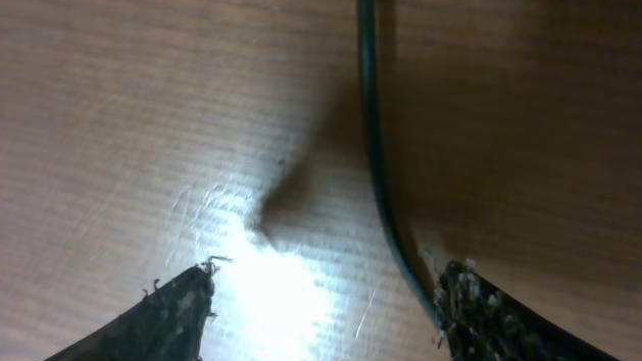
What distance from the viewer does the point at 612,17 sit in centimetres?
9.0

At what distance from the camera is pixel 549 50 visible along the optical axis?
9.4cm

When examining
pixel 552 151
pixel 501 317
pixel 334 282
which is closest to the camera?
pixel 501 317

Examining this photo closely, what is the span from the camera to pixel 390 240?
0.112 m

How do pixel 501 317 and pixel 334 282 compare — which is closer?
pixel 501 317

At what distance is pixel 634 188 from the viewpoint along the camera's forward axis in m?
0.099

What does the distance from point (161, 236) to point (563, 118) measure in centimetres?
14.2

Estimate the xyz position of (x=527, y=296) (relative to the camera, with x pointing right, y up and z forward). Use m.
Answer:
(0.069, -0.039, 0.112)

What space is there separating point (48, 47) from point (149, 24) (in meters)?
0.040

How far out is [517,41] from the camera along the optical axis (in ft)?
0.310

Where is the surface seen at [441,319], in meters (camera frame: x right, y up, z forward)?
(0.034, -0.039, 0.094)

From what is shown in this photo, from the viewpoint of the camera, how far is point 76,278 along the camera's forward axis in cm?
13.8

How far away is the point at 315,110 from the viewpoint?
107mm

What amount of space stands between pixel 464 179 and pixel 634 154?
4.7 cm

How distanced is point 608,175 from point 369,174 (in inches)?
2.78

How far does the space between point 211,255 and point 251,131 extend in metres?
0.051

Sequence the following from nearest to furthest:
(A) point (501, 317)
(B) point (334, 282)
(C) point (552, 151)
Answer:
(A) point (501, 317) < (C) point (552, 151) < (B) point (334, 282)

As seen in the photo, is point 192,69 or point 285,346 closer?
point 192,69

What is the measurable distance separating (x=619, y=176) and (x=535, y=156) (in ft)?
0.080

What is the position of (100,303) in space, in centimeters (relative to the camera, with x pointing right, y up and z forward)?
(-9.5, -5.3, 13.9)

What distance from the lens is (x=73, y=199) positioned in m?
0.128

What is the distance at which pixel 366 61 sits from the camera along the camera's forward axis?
0.100 metres
